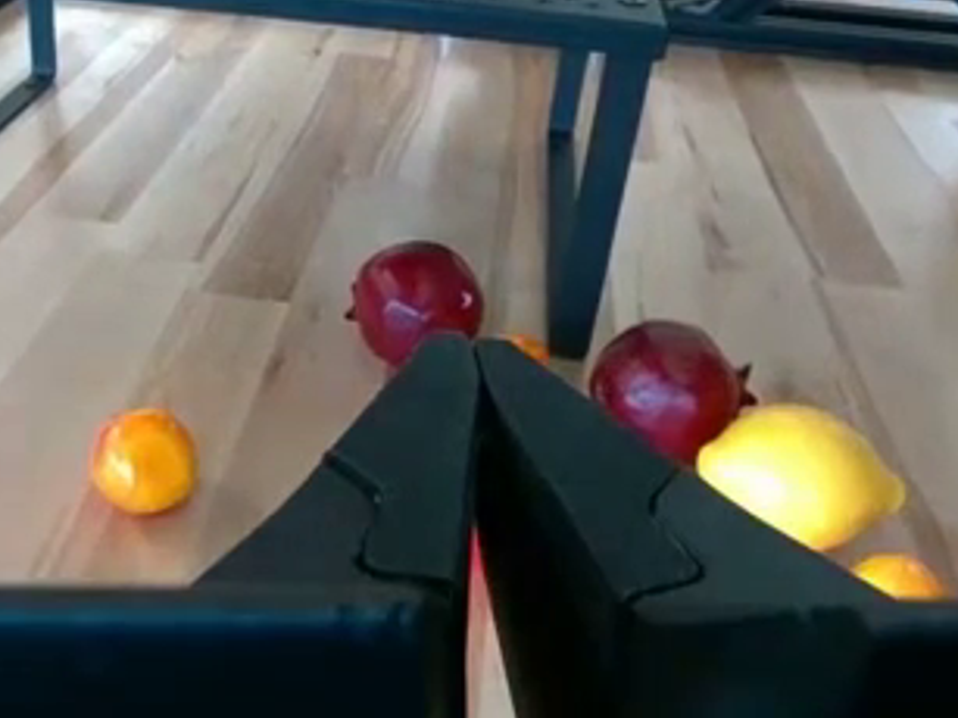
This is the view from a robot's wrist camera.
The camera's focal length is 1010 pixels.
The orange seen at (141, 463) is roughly 3.2 cm across.
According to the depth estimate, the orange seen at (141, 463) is 30.5 cm from the camera.
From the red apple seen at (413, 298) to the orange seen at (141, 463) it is 11.2 cm.
